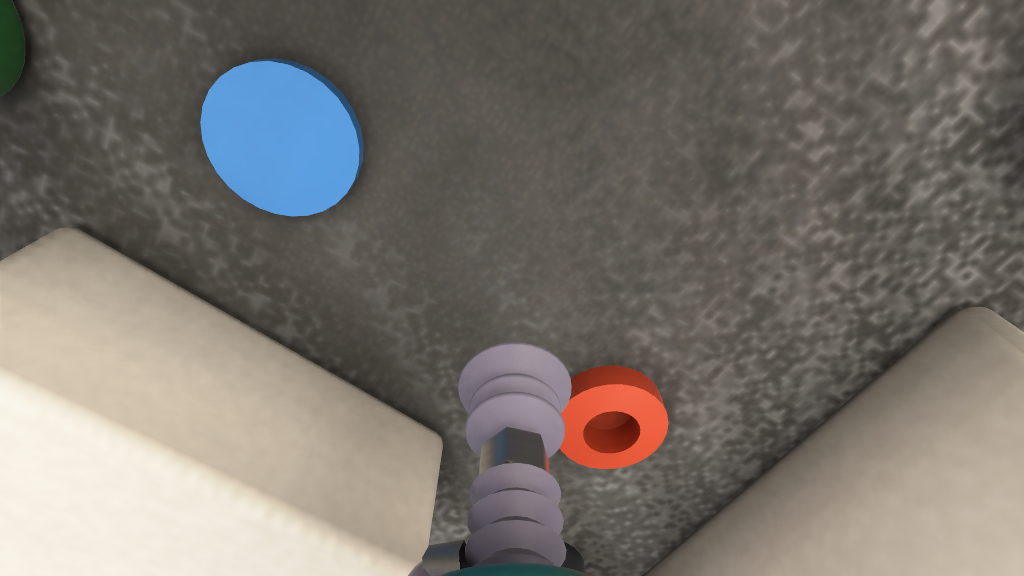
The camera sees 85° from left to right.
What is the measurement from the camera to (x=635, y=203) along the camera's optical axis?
16.4cm

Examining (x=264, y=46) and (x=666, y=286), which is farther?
(x=666, y=286)

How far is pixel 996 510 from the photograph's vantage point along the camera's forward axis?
145mm

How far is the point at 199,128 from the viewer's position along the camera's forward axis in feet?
0.503

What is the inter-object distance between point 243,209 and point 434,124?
0.064 m

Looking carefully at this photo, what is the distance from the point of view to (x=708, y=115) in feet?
0.497

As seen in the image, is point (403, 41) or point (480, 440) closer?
point (480, 440)

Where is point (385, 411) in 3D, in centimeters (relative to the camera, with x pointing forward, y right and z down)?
(19.5, -4.4, 4.3)

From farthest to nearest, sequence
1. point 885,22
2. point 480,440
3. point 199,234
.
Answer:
point 199,234 > point 885,22 > point 480,440

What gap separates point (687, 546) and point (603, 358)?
0.338 ft

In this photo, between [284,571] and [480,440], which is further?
[284,571]

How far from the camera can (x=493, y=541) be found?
0.084m

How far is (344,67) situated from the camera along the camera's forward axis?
0.146 meters

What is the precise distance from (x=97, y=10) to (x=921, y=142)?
220 millimetres

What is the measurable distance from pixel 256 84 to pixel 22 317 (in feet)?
0.265

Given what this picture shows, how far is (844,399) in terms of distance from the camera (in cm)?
20.1

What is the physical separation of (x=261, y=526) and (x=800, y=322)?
174mm

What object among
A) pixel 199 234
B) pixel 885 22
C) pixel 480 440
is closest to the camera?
pixel 480 440

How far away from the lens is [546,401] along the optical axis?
0.353 ft

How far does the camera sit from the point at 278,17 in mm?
140

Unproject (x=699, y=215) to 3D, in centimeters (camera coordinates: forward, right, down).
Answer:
(16.6, 5.6, -2.2)

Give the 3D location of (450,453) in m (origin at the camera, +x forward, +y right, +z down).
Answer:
(0.215, -0.024, 0.064)

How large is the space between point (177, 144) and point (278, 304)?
5.5 centimetres
